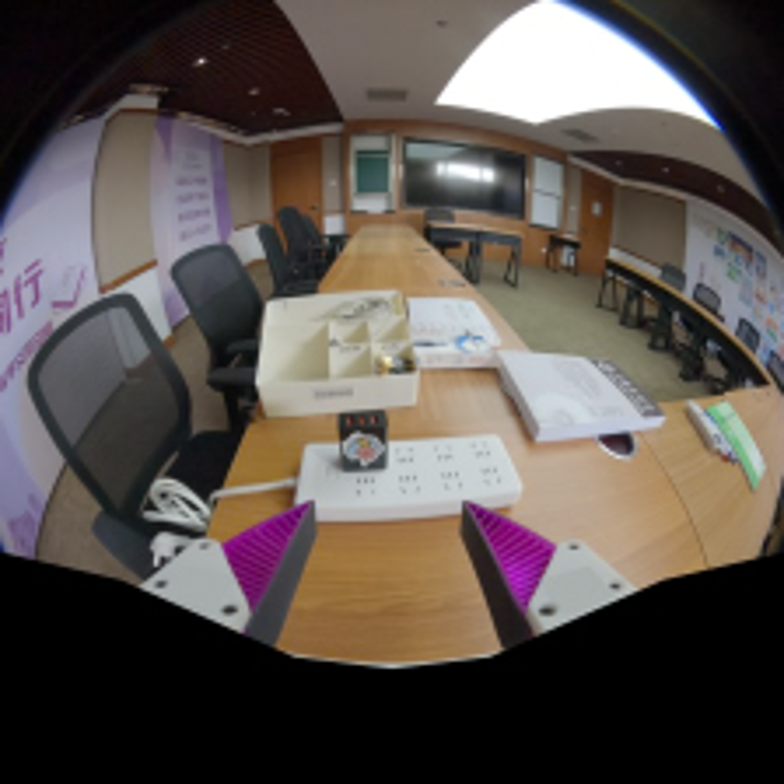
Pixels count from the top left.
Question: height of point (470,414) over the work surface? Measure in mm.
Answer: 0 millimeters.

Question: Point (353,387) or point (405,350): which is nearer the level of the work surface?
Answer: Point (353,387).

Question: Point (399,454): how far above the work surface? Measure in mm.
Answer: 28 millimeters.

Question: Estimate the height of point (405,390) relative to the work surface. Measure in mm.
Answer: 25 millimeters.

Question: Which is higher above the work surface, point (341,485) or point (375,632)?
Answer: Point (341,485).

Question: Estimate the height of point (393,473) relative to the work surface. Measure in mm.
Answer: 28 millimeters.

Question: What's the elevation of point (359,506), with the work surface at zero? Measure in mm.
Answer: 28 millimeters.

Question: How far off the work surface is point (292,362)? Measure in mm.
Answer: 38 millimeters.

